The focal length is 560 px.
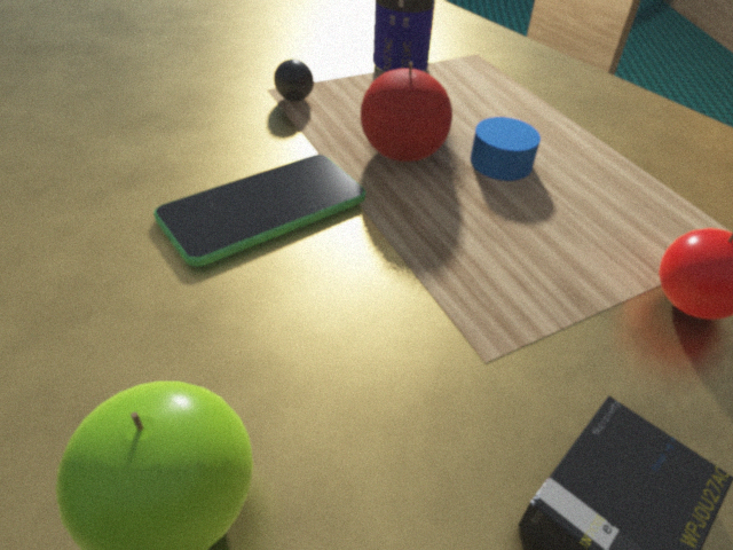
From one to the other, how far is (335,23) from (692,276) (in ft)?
1.87

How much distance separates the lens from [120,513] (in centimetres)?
22.1

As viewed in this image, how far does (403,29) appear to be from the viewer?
1.960 ft

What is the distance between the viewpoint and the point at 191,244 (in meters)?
0.41

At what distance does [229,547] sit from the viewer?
10.71 inches

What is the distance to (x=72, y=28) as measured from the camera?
690 millimetres

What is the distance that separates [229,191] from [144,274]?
97 mm

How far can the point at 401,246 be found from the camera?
0.43 meters

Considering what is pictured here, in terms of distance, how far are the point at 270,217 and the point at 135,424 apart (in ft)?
0.76

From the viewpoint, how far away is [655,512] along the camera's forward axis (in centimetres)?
25.8

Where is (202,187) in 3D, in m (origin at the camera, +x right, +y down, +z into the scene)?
(-0.135, -0.072, 0.475)

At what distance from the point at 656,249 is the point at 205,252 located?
34.8 cm

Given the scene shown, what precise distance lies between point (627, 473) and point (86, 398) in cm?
29.4

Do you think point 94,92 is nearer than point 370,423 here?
No

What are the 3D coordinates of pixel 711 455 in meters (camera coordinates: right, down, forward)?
(0.198, 0.104, 0.310)

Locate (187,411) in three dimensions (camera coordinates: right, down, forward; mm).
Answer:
(-75, 58, 244)

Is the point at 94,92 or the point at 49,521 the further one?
the point at 94,92

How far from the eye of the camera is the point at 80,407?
325mm

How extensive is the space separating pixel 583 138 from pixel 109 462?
0.51 meters

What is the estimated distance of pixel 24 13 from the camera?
2.341 ft
